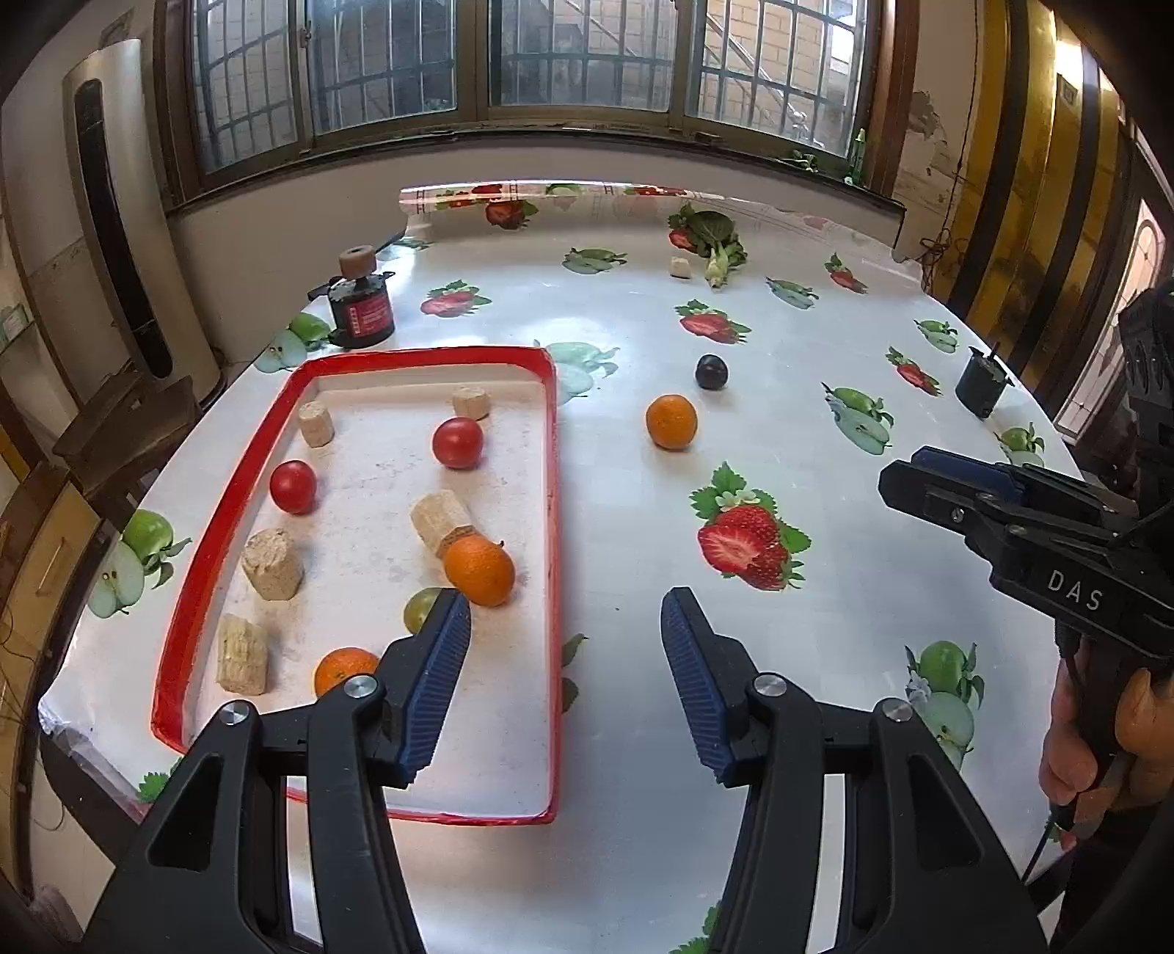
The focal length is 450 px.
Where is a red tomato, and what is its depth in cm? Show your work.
Position in the image: (458, 439)
Opposite edges: (457, 417), (457, 469)
Apparent size = 469 - 417 = 52 px
Physical size: about 3.2 cm
Depth = focal length * physical size / apparent size = 450 * 3.2 / 52 = 27.7 cm
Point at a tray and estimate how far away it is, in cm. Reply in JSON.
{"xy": [495, 766], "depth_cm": 16.6}
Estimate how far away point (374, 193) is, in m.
1.17
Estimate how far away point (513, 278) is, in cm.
47.9
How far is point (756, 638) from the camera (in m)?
0.21
